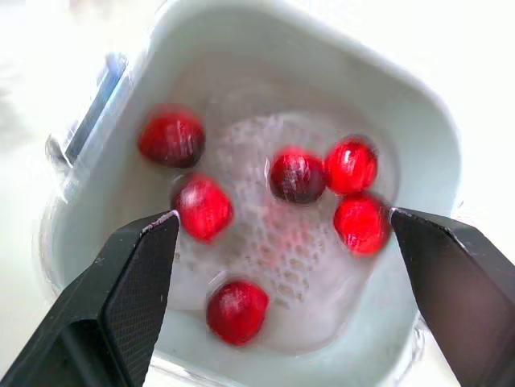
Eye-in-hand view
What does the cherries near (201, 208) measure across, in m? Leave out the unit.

0.028

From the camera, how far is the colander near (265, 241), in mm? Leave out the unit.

174

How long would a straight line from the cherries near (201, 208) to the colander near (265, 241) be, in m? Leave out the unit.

0.044

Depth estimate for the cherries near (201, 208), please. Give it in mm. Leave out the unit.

150

